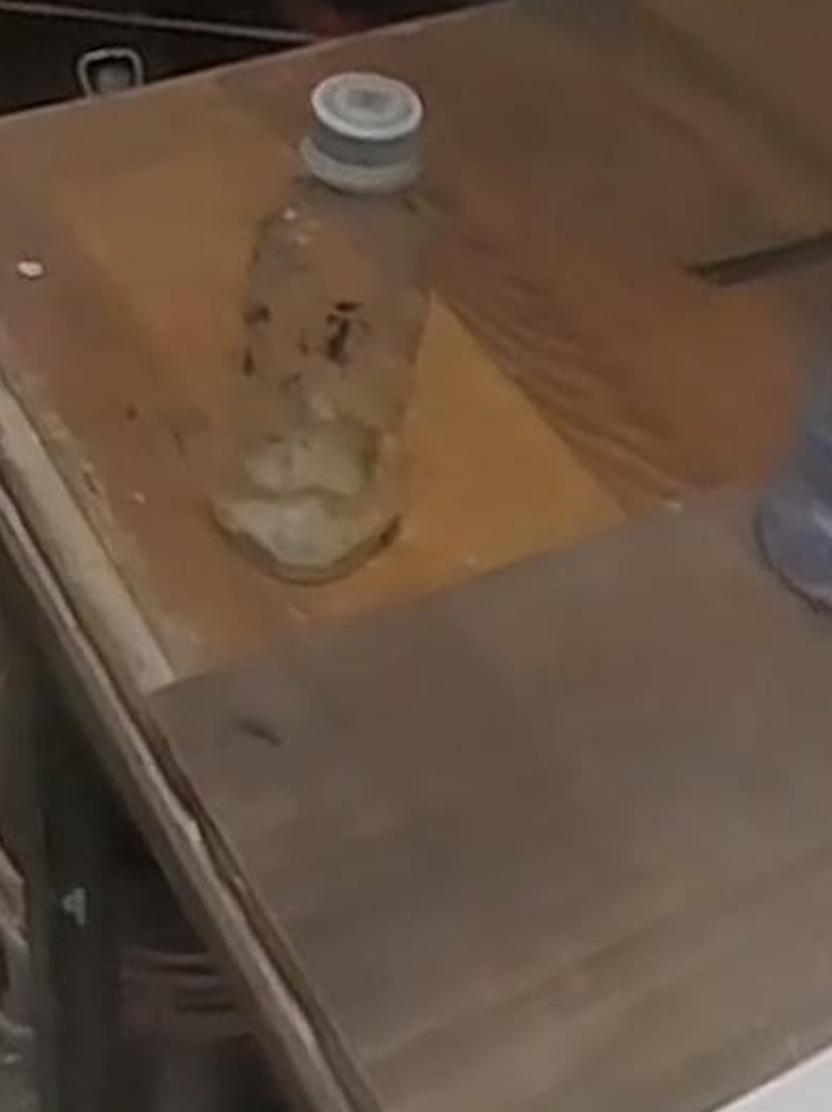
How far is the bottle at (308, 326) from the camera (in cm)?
49.3
